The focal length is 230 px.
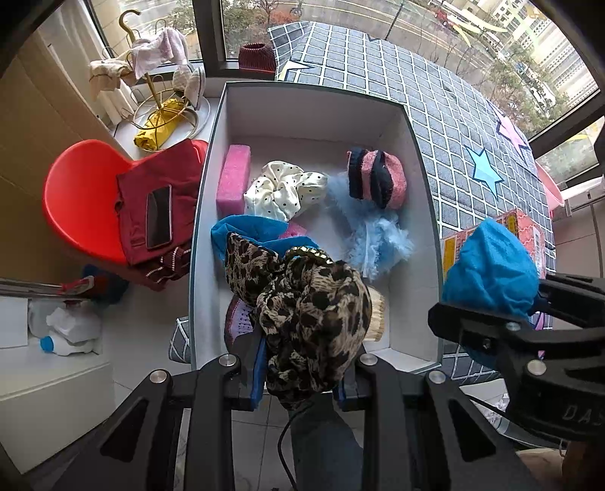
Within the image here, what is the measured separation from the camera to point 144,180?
0.485 meters

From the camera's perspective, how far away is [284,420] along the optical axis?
0.709 m

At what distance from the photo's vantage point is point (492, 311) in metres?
0.071

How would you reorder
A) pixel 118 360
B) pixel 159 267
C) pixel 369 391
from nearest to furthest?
pixel 369 391
pixel 159 267
pixel 118 360

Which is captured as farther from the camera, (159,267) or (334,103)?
(159,267)

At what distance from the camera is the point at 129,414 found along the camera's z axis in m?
0.044

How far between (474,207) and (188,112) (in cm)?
112.6

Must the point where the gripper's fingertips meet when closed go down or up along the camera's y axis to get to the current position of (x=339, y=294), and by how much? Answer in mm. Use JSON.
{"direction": "up", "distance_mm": 24}

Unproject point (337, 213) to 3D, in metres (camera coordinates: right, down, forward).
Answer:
(0.048, -0.052, 0.270)

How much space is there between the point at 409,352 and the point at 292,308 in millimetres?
183

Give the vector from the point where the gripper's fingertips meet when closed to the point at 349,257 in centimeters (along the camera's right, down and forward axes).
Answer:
(5.7, -3.5, 11.7)

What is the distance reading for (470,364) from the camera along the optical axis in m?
0.256

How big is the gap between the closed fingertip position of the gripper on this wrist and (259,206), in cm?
12.4

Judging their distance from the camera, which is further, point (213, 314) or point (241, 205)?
point (241, 205)

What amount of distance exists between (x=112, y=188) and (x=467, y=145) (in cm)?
83.2

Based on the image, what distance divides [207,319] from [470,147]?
1.784ft

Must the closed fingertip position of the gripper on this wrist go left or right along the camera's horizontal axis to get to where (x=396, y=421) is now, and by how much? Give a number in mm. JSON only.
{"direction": "right", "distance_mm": 28}

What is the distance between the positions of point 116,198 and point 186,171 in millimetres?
205

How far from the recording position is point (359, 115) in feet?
0.769

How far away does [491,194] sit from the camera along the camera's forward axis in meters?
0.328

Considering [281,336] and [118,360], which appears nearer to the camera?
[281,336]

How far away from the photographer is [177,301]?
2.457 feet

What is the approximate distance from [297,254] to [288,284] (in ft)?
0.049

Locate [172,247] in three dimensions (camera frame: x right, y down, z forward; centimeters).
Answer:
(-27.1, -2.3, 45.9)

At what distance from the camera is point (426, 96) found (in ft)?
1.145

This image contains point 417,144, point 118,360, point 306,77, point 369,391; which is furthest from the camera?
point 118,360

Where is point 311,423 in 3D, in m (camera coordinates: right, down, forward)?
(0.030, 0.346, 0.396)
